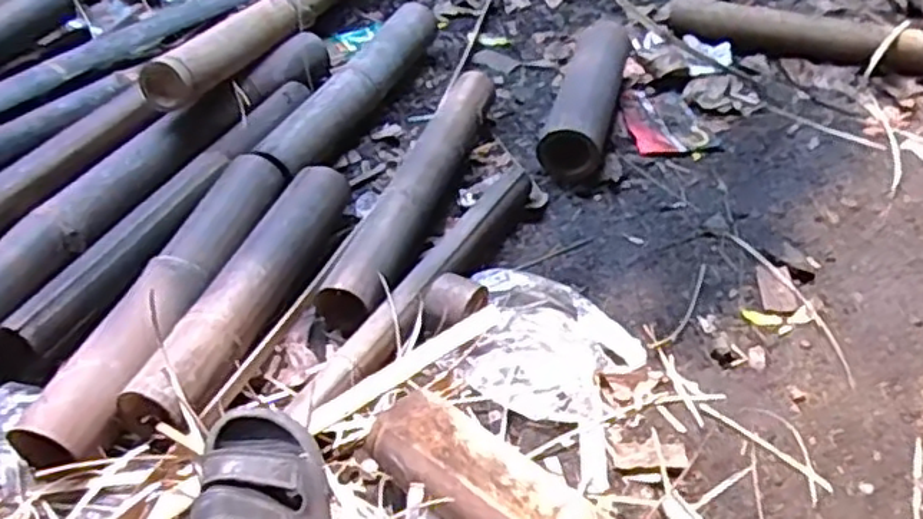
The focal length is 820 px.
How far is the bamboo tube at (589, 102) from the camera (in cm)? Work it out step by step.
Opposite edges: (608, 19), (561, 183)
True span ~ 25.3 cm
Span in the image = sqrt((608 - 561)**2 + (183 - 19)**2) = 171 px
Depth = focal length * true span / span in the image = 820 * 25.3 / 171 = 121.3 cm
